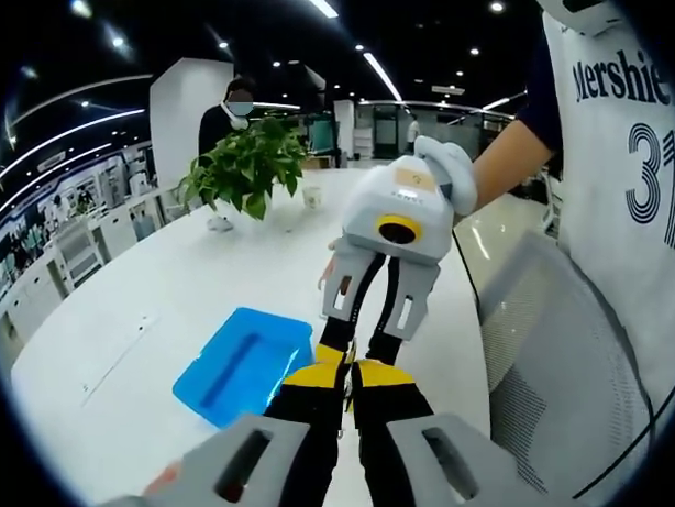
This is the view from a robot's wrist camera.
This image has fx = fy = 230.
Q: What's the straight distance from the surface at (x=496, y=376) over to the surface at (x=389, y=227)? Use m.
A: Close to 0.295 m.
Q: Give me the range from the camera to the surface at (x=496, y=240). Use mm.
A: It's 2218 mm away.
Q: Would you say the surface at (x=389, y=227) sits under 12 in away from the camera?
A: yes
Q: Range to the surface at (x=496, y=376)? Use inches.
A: The camera is 9.4 in from the surface at (x=496, y=376).
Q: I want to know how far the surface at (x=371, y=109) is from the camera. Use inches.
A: Somewhere near 203.5 in.
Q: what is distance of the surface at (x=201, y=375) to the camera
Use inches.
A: That's 8.8 in.
